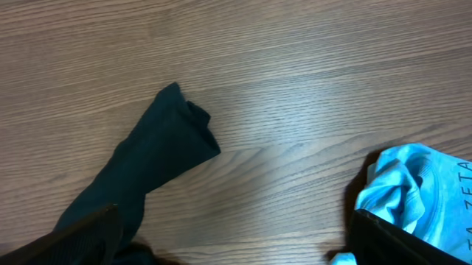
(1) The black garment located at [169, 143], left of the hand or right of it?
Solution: Left
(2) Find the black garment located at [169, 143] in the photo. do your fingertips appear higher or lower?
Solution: Lower
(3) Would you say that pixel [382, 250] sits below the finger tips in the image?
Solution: Yes
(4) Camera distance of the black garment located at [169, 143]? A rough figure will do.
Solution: 11 in
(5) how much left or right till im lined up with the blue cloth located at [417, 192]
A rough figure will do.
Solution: Right: 9 in
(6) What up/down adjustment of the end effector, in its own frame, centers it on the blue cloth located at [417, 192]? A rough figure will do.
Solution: Down: 5 in
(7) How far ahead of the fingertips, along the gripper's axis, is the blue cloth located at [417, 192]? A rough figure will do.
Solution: 6 in
